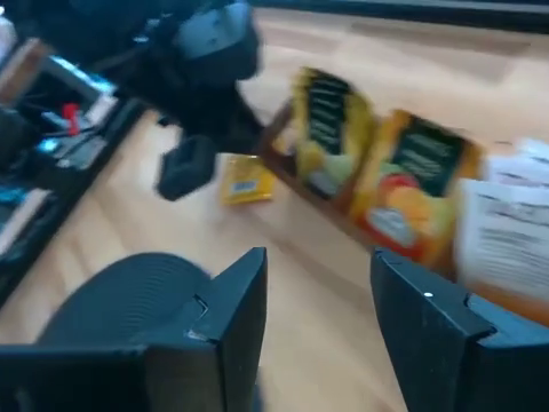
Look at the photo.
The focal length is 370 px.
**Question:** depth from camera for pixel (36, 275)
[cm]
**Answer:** 55 cm

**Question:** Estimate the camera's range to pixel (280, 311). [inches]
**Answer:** 11 in

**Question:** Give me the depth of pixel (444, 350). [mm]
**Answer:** 67 mm

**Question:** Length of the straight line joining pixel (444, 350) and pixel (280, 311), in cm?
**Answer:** 23 cm

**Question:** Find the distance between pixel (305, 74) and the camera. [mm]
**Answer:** 265 mm

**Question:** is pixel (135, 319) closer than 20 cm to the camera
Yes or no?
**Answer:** no

